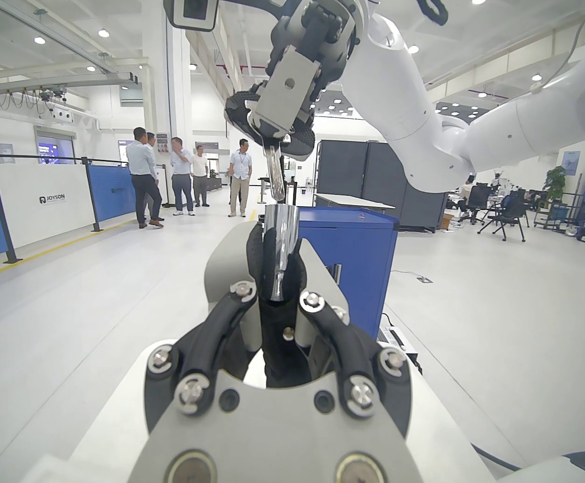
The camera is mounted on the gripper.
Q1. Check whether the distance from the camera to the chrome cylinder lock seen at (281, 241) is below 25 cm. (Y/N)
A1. Y

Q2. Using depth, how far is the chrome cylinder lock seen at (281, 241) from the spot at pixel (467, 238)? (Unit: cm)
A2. 509.3

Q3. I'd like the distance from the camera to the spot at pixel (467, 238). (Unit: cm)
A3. 410.0

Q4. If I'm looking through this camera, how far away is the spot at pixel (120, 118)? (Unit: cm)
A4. 527.7

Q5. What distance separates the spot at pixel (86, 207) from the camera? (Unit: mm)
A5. 3178

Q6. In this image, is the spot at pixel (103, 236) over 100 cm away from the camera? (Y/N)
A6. Y

